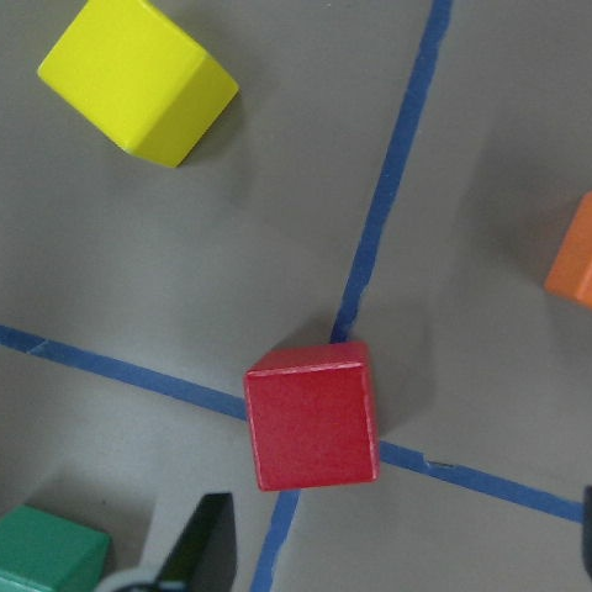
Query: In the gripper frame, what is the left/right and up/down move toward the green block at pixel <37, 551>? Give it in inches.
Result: left by 6 in / down by 3 in
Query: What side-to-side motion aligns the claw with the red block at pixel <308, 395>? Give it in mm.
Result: left by 33 mm
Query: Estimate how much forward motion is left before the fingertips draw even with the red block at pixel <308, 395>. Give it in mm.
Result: 66 mm
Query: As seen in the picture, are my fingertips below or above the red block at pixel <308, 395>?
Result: below
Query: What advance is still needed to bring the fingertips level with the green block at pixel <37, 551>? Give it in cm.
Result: 9 cm
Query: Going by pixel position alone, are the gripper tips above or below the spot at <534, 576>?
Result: above
